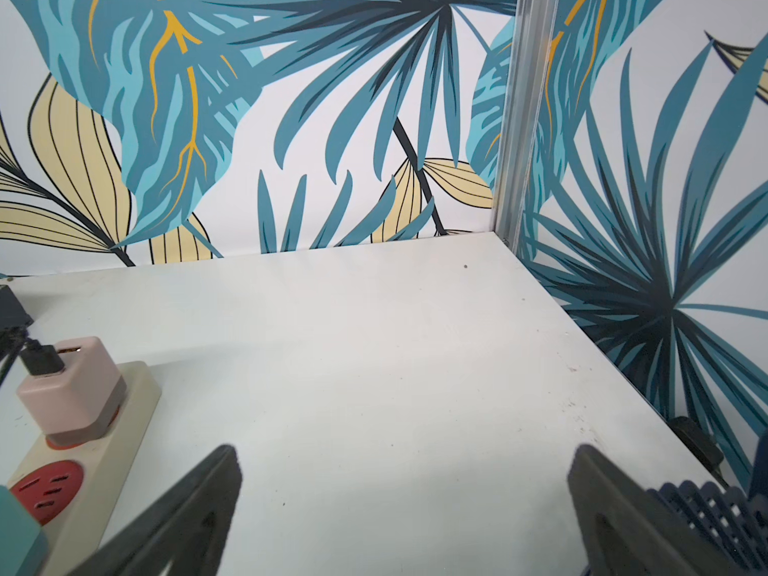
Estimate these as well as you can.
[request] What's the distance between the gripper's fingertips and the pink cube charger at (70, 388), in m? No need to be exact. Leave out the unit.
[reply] 0.21
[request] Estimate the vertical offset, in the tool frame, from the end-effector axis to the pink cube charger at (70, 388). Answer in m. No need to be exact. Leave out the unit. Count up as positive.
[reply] -0.05
